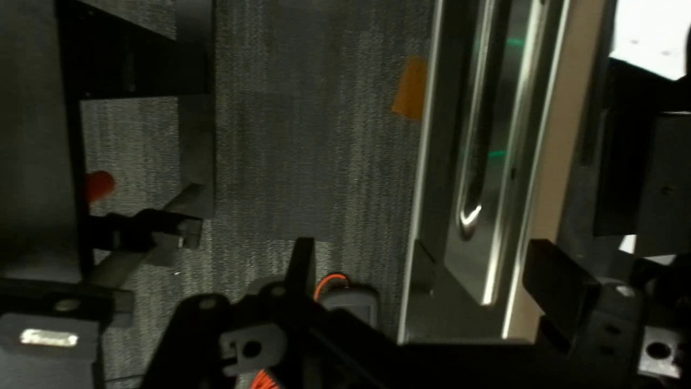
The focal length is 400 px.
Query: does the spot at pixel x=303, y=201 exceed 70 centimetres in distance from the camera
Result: yes
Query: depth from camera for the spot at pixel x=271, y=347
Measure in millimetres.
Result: 116 millimetres
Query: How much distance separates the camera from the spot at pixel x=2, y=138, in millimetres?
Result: 170 millimetres
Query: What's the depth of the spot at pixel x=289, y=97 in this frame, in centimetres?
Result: 90.1 centimetres
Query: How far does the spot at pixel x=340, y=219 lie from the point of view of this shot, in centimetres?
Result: 100.6 centimetres
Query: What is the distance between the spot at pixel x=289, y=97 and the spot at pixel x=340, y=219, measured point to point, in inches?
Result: 12.8 inches
